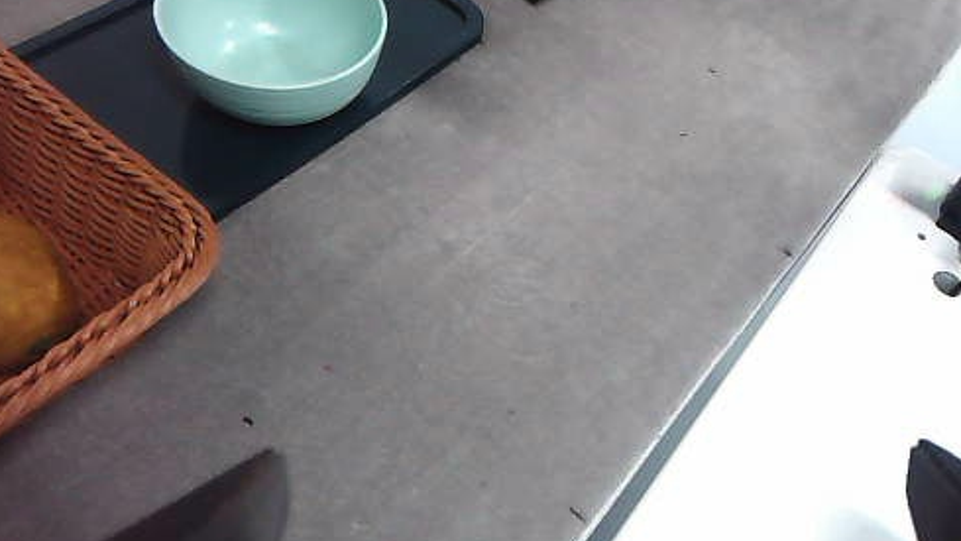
Query: How far are the fingers' ends from the wicker basket located at column 138, row 242 in centimetres? Number only.
Result: 36.5
